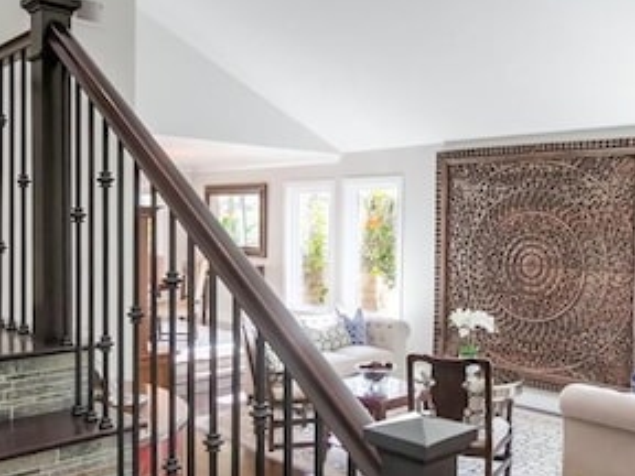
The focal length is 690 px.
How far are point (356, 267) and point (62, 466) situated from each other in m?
6.51

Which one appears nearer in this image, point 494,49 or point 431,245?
point 494,49

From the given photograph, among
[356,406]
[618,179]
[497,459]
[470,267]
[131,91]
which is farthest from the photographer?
[470,267]

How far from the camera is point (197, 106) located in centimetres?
705

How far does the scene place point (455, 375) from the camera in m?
4.26

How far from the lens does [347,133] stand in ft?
25.2

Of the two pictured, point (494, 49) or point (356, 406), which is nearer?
point (356, 406)

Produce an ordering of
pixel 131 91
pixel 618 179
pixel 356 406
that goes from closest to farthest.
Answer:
pixel 356 406 → pixel 131 91 → pixel 618 179

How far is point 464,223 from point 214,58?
304 cm

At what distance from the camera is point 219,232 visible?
1.50 meters

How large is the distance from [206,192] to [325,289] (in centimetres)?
272

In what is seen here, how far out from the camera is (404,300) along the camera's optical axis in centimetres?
753

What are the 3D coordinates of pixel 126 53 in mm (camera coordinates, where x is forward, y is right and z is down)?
(3683, -974, -950)

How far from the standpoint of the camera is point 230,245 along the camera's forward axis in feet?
4.85

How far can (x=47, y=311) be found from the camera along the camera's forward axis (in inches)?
83.8

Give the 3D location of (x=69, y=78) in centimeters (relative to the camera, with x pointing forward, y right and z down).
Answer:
(209, -72, -47)

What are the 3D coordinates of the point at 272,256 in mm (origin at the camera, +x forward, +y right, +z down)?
(9180, -572, 253)

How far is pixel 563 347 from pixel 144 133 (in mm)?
5203

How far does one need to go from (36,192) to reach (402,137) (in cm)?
555

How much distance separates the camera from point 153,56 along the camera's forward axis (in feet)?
22.4

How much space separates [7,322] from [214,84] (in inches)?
194

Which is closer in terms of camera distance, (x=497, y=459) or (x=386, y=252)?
(x=497, y=459)

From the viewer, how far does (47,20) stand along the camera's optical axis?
6.93ft
